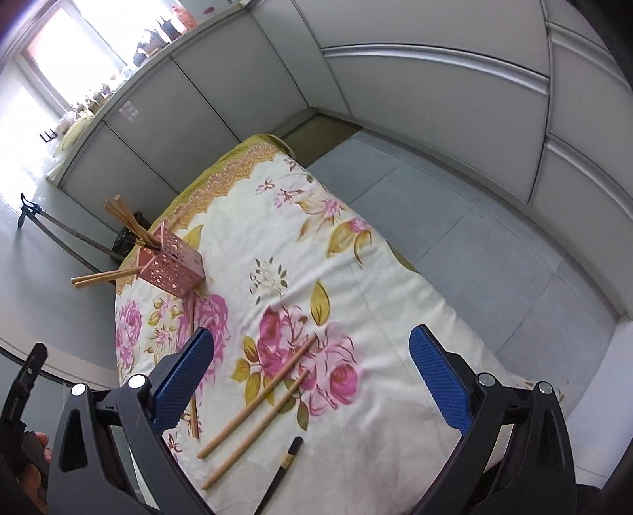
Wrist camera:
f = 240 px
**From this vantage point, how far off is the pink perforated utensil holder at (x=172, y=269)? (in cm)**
Roughly 34.2 cm.

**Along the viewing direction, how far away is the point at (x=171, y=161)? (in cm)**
Roughly 94.7 cm.

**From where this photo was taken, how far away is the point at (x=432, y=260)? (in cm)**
Roughly 55.2 cm.

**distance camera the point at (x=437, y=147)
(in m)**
Roughly 0.582 m.

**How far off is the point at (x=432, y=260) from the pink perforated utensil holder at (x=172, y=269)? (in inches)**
Roughly 22.0 in.

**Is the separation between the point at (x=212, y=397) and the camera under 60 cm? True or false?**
True.

